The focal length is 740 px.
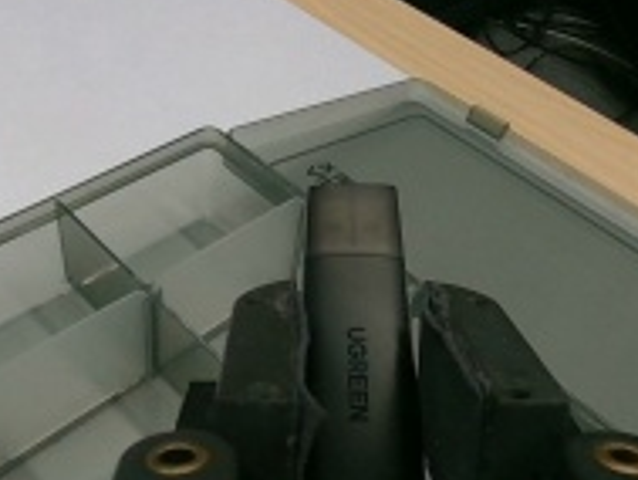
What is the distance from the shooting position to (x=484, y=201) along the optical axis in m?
0.314

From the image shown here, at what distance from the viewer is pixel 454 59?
44.7 cm

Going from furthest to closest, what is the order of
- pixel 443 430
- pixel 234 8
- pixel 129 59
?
pixel 234 8
pixel 129 59
pixel 443 430

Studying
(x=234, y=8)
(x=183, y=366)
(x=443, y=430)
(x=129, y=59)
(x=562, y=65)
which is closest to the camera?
(x=443, y=430)

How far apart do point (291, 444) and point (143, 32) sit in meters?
0.348

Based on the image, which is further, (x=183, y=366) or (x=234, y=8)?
(x=234, y=8)

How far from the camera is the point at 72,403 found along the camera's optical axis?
0.685 ft

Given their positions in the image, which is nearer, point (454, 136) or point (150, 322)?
point (150, 322)

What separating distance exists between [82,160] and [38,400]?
13.6 cm

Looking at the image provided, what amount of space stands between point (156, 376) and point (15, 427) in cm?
4.8

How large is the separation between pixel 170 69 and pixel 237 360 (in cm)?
30.7

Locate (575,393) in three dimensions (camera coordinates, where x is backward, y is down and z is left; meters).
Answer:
(-0.247, 0.052, -0.087)

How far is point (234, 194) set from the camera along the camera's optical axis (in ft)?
0.879

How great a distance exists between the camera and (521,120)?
410 millimetres

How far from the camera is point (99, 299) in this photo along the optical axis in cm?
23.5

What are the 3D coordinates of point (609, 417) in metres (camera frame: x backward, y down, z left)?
(-0.242, 0.059, -0.096)

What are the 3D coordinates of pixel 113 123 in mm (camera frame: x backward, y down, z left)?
(-326, -51, 91)

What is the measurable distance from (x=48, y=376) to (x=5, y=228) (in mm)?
51

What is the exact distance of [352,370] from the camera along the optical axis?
9.0 cm

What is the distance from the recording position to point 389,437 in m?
0.087

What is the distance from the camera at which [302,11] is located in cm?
42.2

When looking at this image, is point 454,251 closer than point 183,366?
No

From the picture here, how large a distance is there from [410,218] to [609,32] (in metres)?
1.652
